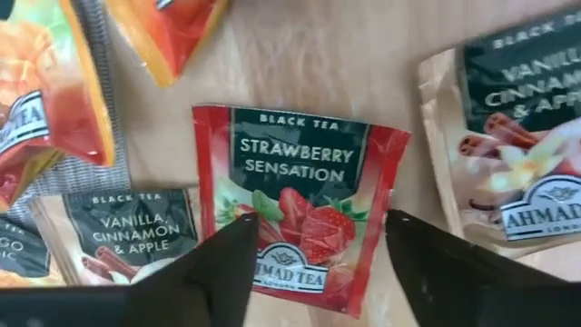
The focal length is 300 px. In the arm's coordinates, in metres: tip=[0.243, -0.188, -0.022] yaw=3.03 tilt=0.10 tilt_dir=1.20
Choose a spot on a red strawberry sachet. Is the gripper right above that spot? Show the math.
Red strawberry sachet: pixel (300, 204)
Where the gripper would land: (319, 218)
Offset right in the picture ≈ -0.008 m
Offset up in the picture ≈ 0.014 m
Picture right, in the arm's axes = (cos(yaw), sin(yaw)) = (cos(3.03), sin(3.03)) = (-0.994, 0.111)
Picture up, in the arm's axes = (-sin(yaw), cos(yaw)) = (-0.111, -0.994)
Move = offset right · picture right + offset up · picture up = -0.008 · (-0.994, 0.111) + 0.014 · (-0.111, -0.994) = (0.006, -0.015) m
Goal = tip + move = (0.243, -0.188) + (0.006, -0.015) = (0.249, -0.203) m
Distance to move = √(0.006² + (-0.015)²) = 0.016 m
Lined up (within 0.02 m)? 0.016 < 0.02, so yes
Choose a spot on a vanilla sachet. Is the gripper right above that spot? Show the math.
Vanilla sachet: pixel (123, 233)
Where the gripper would land: (319, 218)
Offset right in the picture ≈ -0.069 m
Offset up in the picture ≈ 0.001 m
Picture right, in the arm's axes = (cos(yaw), sin(yaw)) = (cos(3.03), sin(3.03)) = (-0.994, 0.111)
Picture up, in the arm's axes = (-sin(yaw), cos(yaw)) = (-0.111, -0.994)
Move = offset right · picture right + offset up · picture up = -0.069 · (-0.994, 0.111) + 0.001 · (-0.111, -0.994) = (0.068, -0.009) m
Goal = tip + move = (0.243, -0.188) + (0.068, -0.009) = (0.311, -0.197) m
Distance to move = √(0.068² + (-0.009)²) = 0.069 m
Lined up (within 0.02 m)? 0.069 ≥ 0.02, so no
